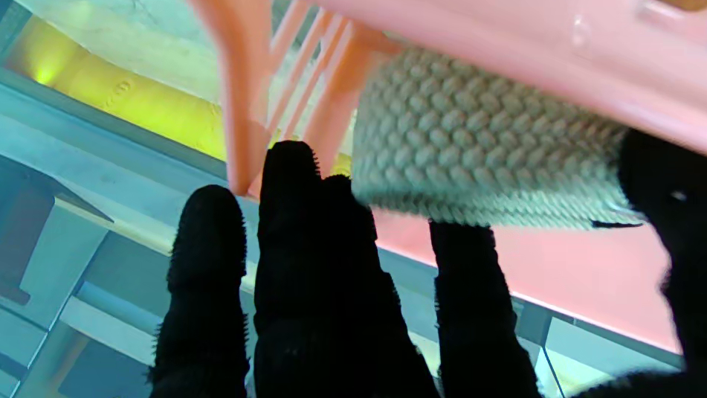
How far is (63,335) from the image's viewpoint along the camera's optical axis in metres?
0.429

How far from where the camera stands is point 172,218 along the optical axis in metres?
0.449

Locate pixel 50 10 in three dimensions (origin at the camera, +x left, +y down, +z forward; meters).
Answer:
(0.268, -0.168, 0.366)

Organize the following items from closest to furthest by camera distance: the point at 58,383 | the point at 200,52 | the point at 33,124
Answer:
the point at 200,52 < the point at 58,383 < the point at 33,124

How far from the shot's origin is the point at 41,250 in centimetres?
44.4

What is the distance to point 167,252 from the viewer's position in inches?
17.40

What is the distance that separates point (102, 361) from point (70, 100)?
28.3 cm

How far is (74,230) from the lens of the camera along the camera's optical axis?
1.471 ft

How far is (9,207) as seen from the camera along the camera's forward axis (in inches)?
17.61

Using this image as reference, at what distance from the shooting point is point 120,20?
324 mm

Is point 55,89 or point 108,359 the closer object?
point 108,359

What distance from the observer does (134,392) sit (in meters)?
0.415

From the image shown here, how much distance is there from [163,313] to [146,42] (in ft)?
0.862

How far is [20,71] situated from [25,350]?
296 millimetres

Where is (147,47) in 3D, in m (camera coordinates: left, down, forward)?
(0.184, -0.136, 0.369)

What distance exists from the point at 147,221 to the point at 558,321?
1.462 ft

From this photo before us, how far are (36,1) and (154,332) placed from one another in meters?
0.321

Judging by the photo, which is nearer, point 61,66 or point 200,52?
point 200,52

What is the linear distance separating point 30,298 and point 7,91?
0.225 metres

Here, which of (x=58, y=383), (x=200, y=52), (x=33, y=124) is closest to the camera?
(x=200, y=52)

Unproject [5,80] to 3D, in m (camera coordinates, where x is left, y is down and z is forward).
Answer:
(0.380, -0.130, 0.457)

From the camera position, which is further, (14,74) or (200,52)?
(14,74)

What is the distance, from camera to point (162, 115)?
1.534 ft
